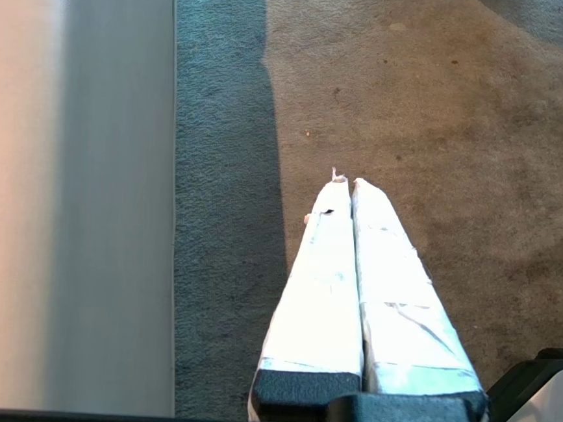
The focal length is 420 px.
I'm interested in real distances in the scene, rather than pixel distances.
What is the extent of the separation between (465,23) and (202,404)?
76.5cm

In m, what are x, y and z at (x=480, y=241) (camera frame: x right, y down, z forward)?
(0.308, 0.048, 0.629)

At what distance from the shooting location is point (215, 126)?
712 mm

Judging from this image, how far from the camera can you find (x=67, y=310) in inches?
10.10

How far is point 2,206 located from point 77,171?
0.047 metres

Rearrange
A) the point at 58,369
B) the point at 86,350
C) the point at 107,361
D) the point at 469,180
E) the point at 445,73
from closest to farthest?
1. the point at 58,369
2. the point at 86,350
3. the point at 107,361
4. the point at 469,180
5. the point at 445,73

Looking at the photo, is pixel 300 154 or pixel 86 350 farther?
pixel 300 154

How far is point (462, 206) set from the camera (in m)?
0.645

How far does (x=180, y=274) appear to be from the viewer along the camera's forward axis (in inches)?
25.66

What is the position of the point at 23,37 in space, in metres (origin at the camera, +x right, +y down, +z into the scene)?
(-0.160, -0.107, 0.271)

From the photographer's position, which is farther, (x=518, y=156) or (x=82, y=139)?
(x=518, y=156)

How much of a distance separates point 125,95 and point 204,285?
1.154ft

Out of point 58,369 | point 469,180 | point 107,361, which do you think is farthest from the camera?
point 469,180

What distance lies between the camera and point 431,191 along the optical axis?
0.655 metres

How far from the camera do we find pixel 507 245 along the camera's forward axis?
0.624 metres

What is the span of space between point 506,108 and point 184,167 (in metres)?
0.544

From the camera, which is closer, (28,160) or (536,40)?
(28,160)

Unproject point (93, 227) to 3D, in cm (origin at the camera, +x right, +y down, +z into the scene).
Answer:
(-12.7, 1.1, 29.4)

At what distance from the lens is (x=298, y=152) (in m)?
0.690

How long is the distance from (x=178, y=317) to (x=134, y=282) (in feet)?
0.956

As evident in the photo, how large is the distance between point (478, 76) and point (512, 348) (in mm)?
447

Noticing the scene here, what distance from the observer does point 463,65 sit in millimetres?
708

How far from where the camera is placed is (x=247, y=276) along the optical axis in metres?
0.644
